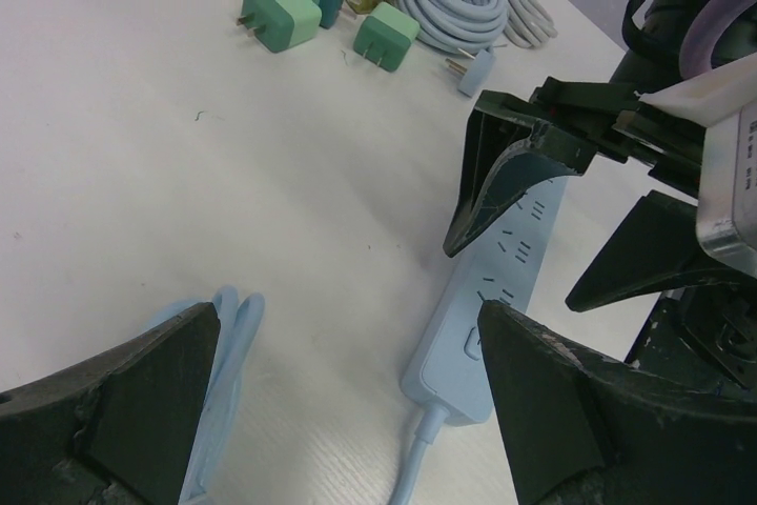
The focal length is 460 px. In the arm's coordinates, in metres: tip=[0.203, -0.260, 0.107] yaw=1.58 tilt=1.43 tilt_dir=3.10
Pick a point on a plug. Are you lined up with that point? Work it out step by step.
Plug: pixel (280, 21)
Spot straight below the gripper: (288, 385)
Offset right in the image ≈ -0.029 m
Offset up in the image ≈ 0.246 m
Image right, in the arm's axes = (cos(yaw), sin(yaw)) = (cos(1.58), sin(1.58)) = (-0.009, 1.000)
Image up, in the arm's axes = (-sin(yaw), cos(yaw)) = (-1.000, -0.009)
Move = offset right × image right + offset up × image up = -0.029 × (-0.009, 1.000) + 0.246 × (-1.000, -0.009) = (-0.246, -0.031) m
New position = tip + move = (0.203, -0.260) + (-0.246, -0.031) = (-0.043, -0.291) m
Length of the move = √((-0.246)² + (-0.031)²) = 0.248 m
Lined up (within 0.02 m)? 0.248 ≥ 0.02, so no
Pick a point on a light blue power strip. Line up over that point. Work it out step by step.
Light blue power strip: pixel (499, 262)
Spot straight below the gripper: (288, 385)
Offset right in the image ≈ 0.120 m
Offset up in the image ≈ 0.077 m
Image right, in the arm's axes = (cos(yaw), sin(yaw)) = (cos(1.58), sin(1.58)) = (-0.009, 1.000)
Image up, in the arm's axes = (-sin(yaw), cos(yaw)) = (-1.000, -0.009)
Move = offset right × image right + offset up × image up = 0.120 × (-0.009, 1.000) + 0.077 × (-1.000, -0.009) = (-0.078, 0.119) m
New position = tip + move = (0.203, -0.260) + (-0.078, 0.119) = (0.125, -0.141) m
Length of the move = √((-0.078)² + 0.119²) = 0.142 m
Already lined up (within 0.02 m)? 0.142 ≥ 0.02, so no
